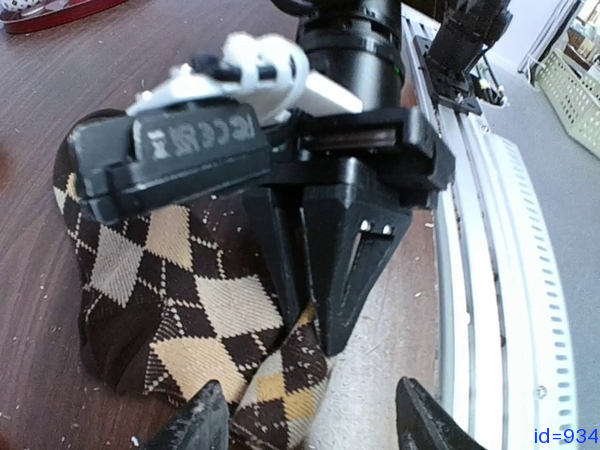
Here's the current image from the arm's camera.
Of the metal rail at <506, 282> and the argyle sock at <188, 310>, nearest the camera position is the argyle sock.
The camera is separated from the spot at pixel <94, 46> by twenty-seven centimetres.
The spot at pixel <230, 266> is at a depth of seventeen centimetres.
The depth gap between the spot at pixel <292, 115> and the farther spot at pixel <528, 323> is seven centimetres.
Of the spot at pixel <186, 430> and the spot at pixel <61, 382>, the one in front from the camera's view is the spot at pixel <186, 430>.
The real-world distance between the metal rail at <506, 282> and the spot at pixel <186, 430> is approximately twenty-three centimetres.
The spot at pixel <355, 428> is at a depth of fourteen centimetres.
